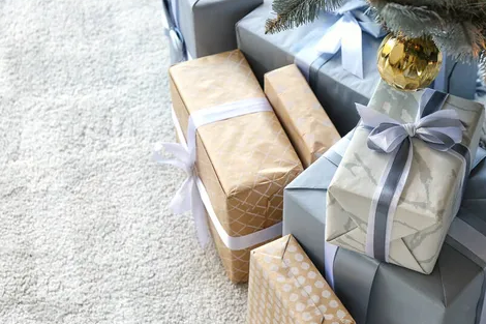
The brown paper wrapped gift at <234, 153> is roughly 0.15 metres across.
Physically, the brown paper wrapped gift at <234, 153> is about 0.34 metres in length.
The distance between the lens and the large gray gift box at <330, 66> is 1.81 metres.
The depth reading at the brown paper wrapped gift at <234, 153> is 1.73 metres.
